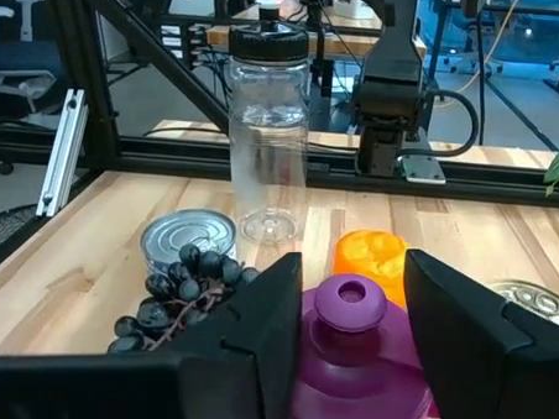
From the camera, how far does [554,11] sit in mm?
3545

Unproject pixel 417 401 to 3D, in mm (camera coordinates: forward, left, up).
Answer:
(88, -31, -43)

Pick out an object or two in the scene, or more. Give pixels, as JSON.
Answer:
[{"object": "clear bottle", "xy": [270, 134]}]

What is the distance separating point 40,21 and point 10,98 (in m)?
0.51

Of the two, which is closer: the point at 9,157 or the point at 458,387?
the point at 458,387

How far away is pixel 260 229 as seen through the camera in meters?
0.43

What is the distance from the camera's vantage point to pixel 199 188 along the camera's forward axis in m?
0.52

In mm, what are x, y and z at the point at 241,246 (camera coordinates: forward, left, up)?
(423, 38, -38)

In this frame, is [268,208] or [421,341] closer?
[421,341]

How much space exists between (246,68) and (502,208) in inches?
14.23

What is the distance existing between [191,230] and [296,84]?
0.17 meters

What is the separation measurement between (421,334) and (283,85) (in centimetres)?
28.3

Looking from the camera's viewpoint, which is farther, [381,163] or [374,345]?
[381,163]

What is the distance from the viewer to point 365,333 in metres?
0.09

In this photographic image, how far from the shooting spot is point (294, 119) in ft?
1.19

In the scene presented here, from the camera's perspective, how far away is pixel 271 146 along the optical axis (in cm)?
37.3

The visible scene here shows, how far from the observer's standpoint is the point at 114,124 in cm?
53.7

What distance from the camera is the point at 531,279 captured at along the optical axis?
14.68 inches
